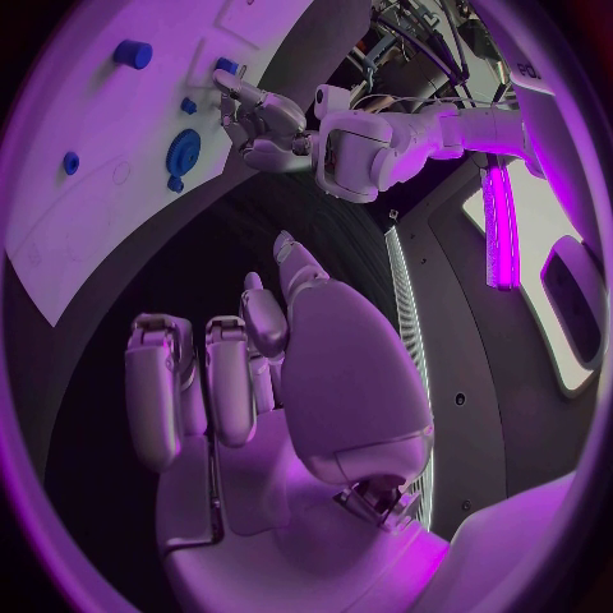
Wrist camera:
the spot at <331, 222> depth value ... 1.531 m
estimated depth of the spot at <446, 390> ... 1.059 m
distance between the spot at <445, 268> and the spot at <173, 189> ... 2.267 m
